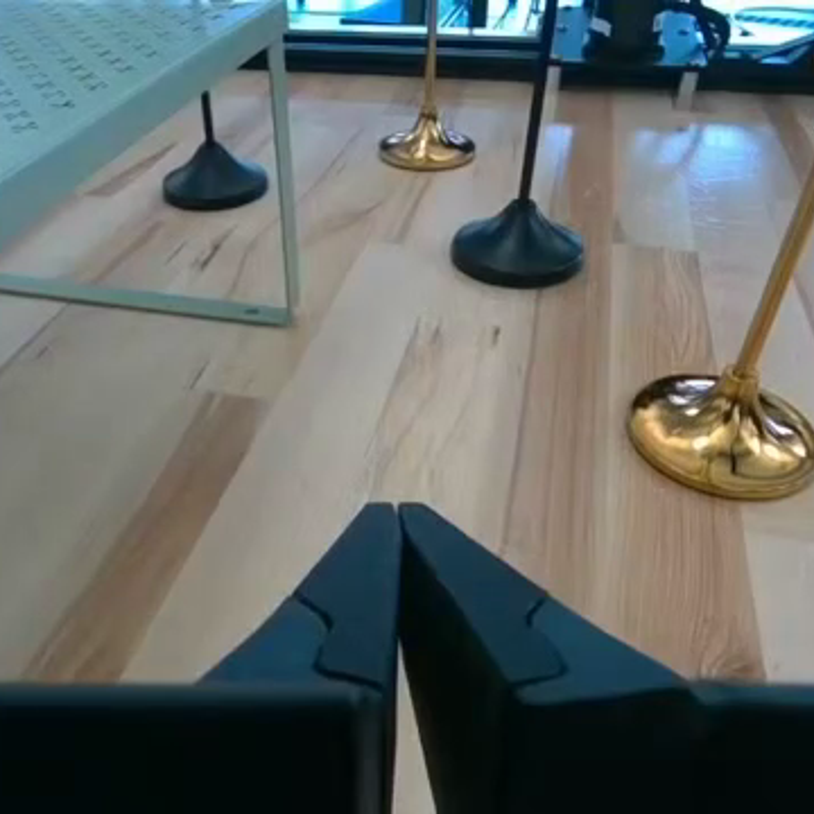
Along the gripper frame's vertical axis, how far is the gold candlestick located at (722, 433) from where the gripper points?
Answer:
Down: 1.7 inches
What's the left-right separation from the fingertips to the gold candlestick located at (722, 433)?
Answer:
Right: 5.2 inches
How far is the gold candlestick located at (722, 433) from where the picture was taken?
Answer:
10.6 inches
